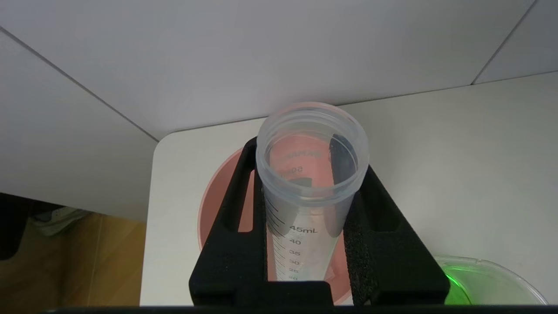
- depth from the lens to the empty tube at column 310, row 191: 86 millimetres
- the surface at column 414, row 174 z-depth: 305 millimetres
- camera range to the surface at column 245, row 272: 67 millimetres
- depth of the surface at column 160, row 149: 375 millimetres
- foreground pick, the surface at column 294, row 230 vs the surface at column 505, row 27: the surface at column 294, row 230
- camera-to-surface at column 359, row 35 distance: 241 millimetres
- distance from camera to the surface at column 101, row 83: 268 millimetres
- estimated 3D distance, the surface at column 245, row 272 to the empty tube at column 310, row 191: 31 millimetres
